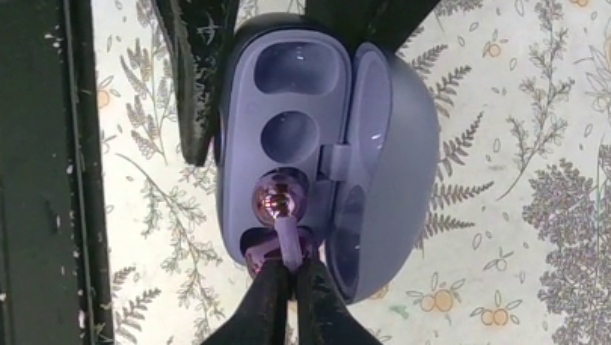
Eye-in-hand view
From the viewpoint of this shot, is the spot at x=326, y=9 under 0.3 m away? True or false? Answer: true
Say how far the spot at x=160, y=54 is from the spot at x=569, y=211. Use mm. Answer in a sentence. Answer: The distance of the spot at x=160, y=54 from the spot at x=569, y=211 is about 266 mm.
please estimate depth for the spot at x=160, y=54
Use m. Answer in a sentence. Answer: The distance from the camera to the spot at x=160, y=54 is 0.389 m.
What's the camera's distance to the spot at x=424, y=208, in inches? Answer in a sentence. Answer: The distance between the lens and the spot at x=424, y=208 is 5.8 in.
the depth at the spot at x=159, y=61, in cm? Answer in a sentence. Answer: In this image, the depth of the spot at x=159, y=61 is roughly 38.9 cm.
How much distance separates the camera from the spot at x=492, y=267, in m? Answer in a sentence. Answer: The camera sees the spot at x=492, y=267 at a depth of 0.396 m.
